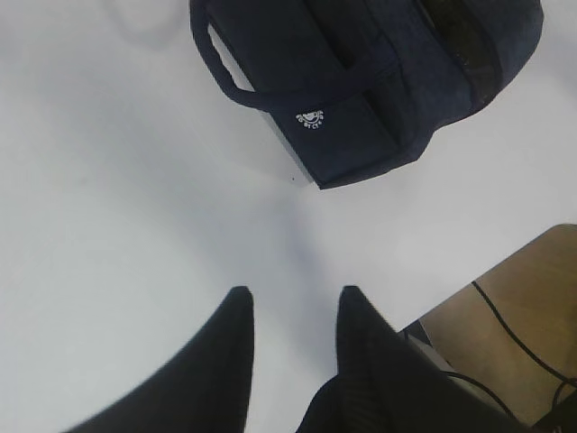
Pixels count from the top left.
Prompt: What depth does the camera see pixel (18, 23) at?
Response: ~38.4 cm

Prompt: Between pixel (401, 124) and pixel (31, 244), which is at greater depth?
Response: Pixel (31, 244)

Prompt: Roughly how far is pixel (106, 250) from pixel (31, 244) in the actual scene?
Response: ~6.0 cm

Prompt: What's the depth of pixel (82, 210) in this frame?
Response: ~39.1 cm

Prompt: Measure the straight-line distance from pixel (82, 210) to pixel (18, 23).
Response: ~16.9 cm

